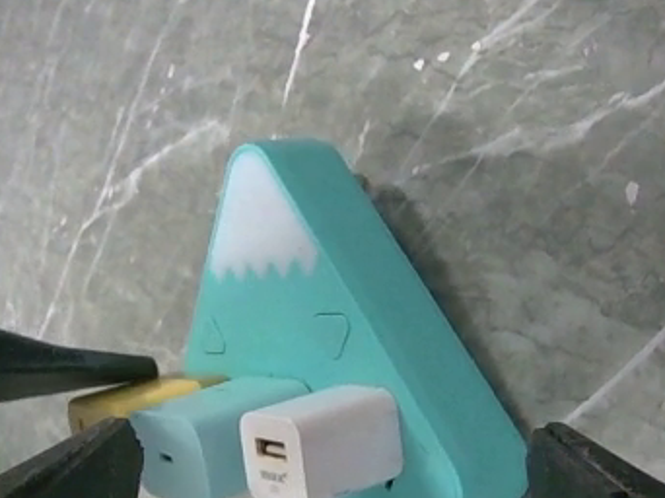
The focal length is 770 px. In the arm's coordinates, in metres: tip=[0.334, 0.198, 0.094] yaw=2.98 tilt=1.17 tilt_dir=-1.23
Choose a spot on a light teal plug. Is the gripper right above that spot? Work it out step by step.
Light teal plug: at (189, 434)
Going straight down, the gripper lands at: (585, 419)
Offset right in the picture ≈ -0.076 m
Offset up in the picture ≈ -0.005 m
Picture right, in the arm's axes = (cos(yaw), sin(yaw)) = (cos(2.98), sin(2.98)) = (-0.987, 0.161)
Picture up, in the arm's axes = (-sin(yaw), cos(yaw)) = (-0.161, -0.987)
Move = offset right × picture right + offset up × picture up = -0.076 × (-0.987, 0.161) + (-0.005) × (-0.161, -0.987) = (0.076, -0.007) m
Target = tip + move = (0.334, 0.198) + (0.076, -0.007) = (0.410, 0.191) m
Length of the move = √(0.076² + (-0.007)²) = 0.076 m
Lined up (within 0.02 m)? 0.076 ≥ 0.02, so no
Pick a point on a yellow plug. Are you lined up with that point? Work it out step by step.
Yellow plug: at (117, 401)
Going straight down, the gripper lands at: (585, 419)
Offset right in the picture ≈ -0.124 m
Offset up in the picture ≈ 0.003 m
Picture right, in the arm's axes = (cos(yaw), sin(yaw)) = (cos(2.98), sin(2.98)) = (-0.987, 0.161)
Picture up, in the arm's axes = (-sin(yaw), cos(yaw)) = (-0.161, -0.987)
Move = offset right × picture right + offset up × picture up = -0.124 × (-0.987, 0.161) + 0.003 × (-0.161, -0.987) = (0.122, -0.023) m
Target = tip + move = (0.334, 0.198) + (0.122, -0.023) = (0.456, 0.175) m
Length of the move = √(0.122² + (-0.023)²) = 0.124 m
Lined up (within 0.02 m)? 0.124 ≥ 0.02, so no
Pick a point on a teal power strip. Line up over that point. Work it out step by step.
Teal power strip: at (312, 298)
Going straight down, the gripper lands at: (585, 419)
Offset right in the picture ≈ -0.063 m
Offset up in the picture ≈ 0.034 m
Picture right, in the arm's axes = (cos(yaw), sin(yaw)) = (cos(2.98), sin(2.98)) = (-0.987, 0.161)
Picture up, in the arm's axes = (-sin(yaw), cos(yaw)) = (-0.161, -0.987)
Move = offset right × picture right + offset up × picture up = -0.063 × (-0.987, 0.161) + 0.034 × (-0.161, -0.987) = (0.057, -0.044) m
Target = tip + move = (0.334, 0.198) + (0.057, -0.044) = (0.391, 0.154) m
Length of the move = √(0.057² + (-0.044)²) = 0.072 m
Lined up to begin with (within 0.02 m)? 0.072 ≥ 0.02, so no
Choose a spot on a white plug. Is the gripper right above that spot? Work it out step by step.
White plug: at (319, 446)
Going straight down, the gripper lands at: (585, 419)
Offset right in the picture ≈ -0.036 m
Offset up in the picture ≈ -0.007 m
Picture right, in the arm's axes = (cos(yaw), sin(yaw)) = (cos(2.98), sin(2.98)) = (-0.987, 0.161)
Picture up, in the arm's axes = (-sin(yaw), cos(yaw)) = (-0.161, -0.987)
Move = offset right × picture right + offset up × picture up = -0.036 × (-0.987, 0.161) + (-0.007) × (-0.161, -0.987) = (0.037, 0.001) m
Target = tip + move = (0.334, 0.198) + (0.037, 0.001) = (0.371, 0.199) m
Length of the move = √(0.037² + 0.001²) = 0.037 m
Lined up (within 0.02 m)? 0.037 ≥ 0.02, so no
